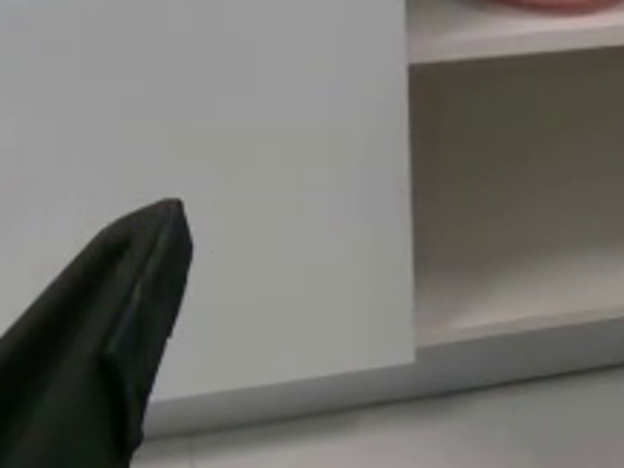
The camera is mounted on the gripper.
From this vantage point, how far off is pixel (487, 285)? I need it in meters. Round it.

0.86 meters

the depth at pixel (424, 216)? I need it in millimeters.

929 millimeters

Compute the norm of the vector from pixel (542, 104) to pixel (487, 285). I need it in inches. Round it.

11 inches

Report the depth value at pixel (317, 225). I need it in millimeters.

702 millimeters

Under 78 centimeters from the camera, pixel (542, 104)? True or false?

False

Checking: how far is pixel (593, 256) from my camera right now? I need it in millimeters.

872 millimeters

